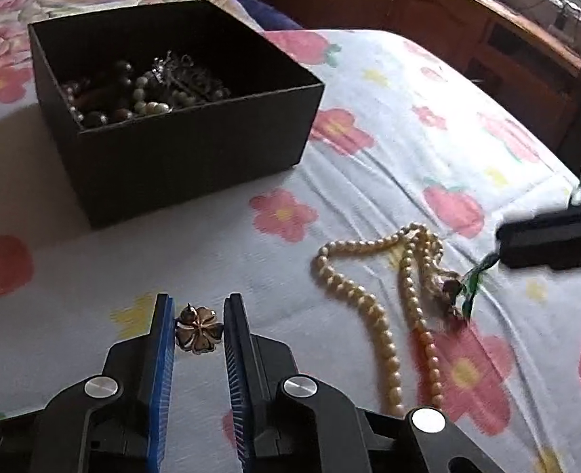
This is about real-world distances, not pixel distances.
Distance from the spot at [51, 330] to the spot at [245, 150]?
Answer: 12.3 cm
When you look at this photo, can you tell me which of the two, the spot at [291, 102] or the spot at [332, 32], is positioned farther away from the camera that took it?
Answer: the spot at [332, 32]
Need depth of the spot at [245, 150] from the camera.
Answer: 20.2 cm
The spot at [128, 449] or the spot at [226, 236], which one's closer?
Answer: the spot at [128, 449]
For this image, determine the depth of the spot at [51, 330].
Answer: 14.2 cm
